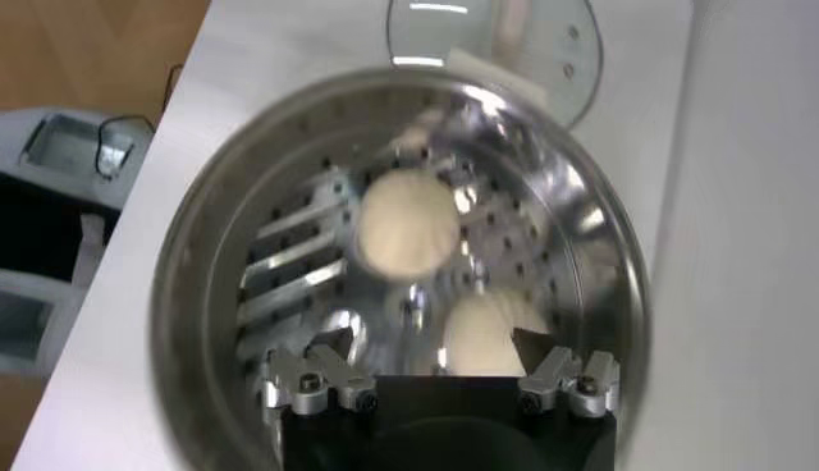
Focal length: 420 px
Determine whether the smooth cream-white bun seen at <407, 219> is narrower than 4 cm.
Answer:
no
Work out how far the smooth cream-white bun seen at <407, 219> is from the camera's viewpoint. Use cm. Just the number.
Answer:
28.0
